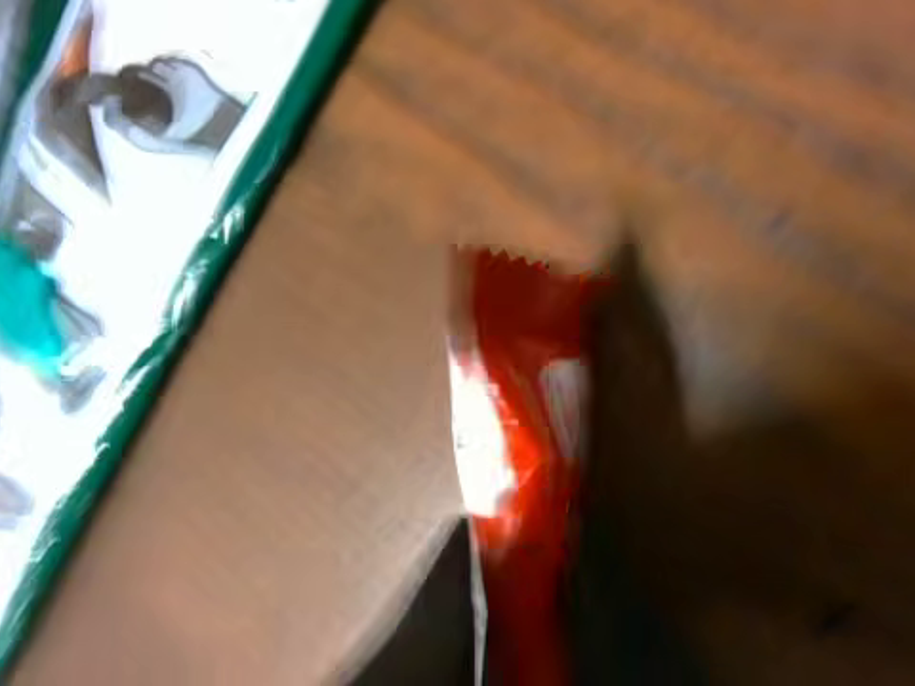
Query: Where is the packet at pixel (172, 92) left-right relative to the gripper fingers, and how far (m)?
Result: left: 0.069 m
Query: How far does the hand need to go straight ahead to be even with the packet at pixel (172, 92) (m)?
Result: 0.061 m
